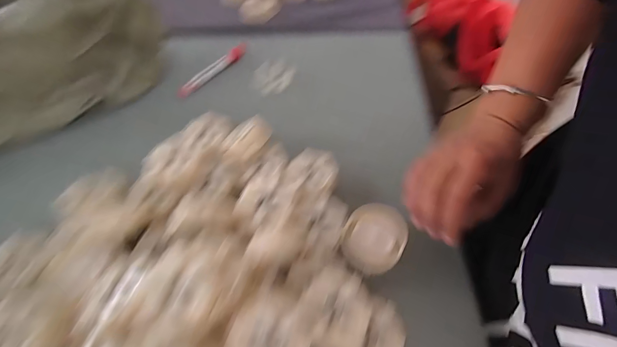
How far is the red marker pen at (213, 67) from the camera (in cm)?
51.4
